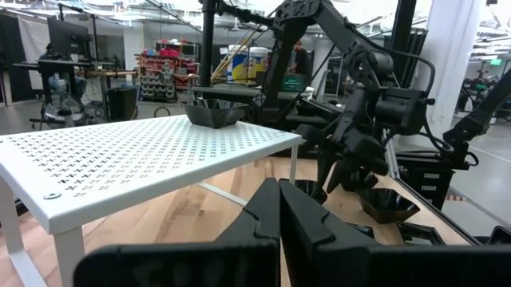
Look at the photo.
What left-right shift would put the TCP in line with the white perforated rack at (84, 171)? I need it in centimetres.
Answer:
left by 15.9 centimeters
Question for the scene: gripper goes 20 centimeters ahead in its facing direction — is the white perforated rack at (84, 171) still beyond it?
Answer:
no
